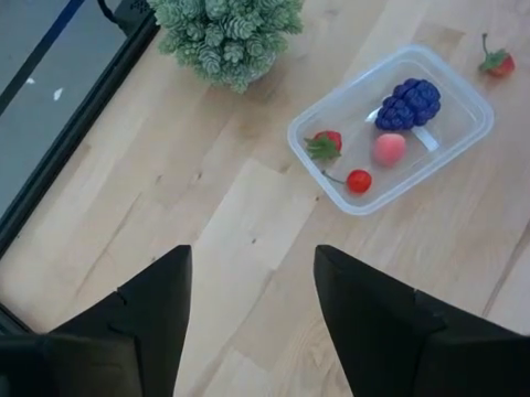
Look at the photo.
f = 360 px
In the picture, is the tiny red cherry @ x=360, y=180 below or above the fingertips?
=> Above
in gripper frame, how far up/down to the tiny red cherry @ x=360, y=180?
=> 5.0 centimetres down
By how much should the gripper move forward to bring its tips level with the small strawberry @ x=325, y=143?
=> 27.9 centimetres
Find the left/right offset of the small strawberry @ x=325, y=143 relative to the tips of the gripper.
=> 9.6 centimetres to the right
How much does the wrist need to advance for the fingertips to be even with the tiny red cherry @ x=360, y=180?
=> 26.0 centimetres
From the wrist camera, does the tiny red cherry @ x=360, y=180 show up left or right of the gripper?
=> Right
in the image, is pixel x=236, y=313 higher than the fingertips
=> No
